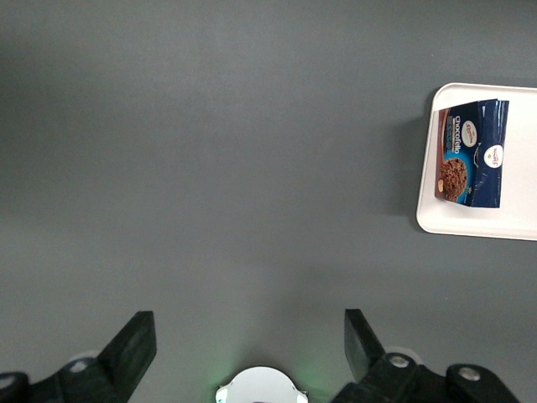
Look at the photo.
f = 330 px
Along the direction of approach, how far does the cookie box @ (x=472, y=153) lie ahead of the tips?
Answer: 0.305 m
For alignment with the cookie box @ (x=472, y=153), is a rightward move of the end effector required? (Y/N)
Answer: Y
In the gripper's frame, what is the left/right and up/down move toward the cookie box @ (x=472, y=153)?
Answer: right: 0.297 m / up: 0.077 m
